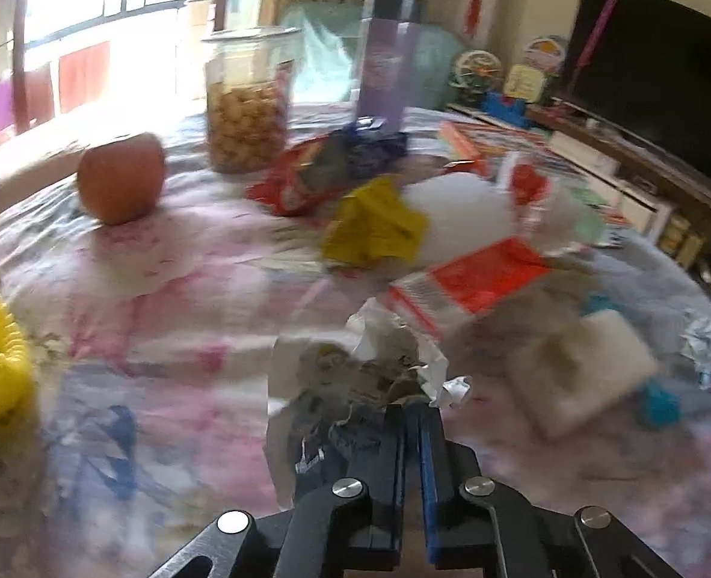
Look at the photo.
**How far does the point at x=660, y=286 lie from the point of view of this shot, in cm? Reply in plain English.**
The distance from the camera to the point at x=660, y=286 is 30.0 cm.

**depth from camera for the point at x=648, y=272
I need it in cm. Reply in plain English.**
Measured from the camera, the point at x=648, y=272 is 31.8 cm away.

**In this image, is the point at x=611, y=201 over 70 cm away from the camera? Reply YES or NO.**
YES

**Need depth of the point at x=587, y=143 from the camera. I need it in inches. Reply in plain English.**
The point at x=587, y=143 is at a depth of 49.0 in.

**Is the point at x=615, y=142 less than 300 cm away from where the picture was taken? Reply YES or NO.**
YES

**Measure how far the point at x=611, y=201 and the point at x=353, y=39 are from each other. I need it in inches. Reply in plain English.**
The 3D distance between the point at x=611, y=201 and the point at x=353, y=39 comes to 58.2 in.

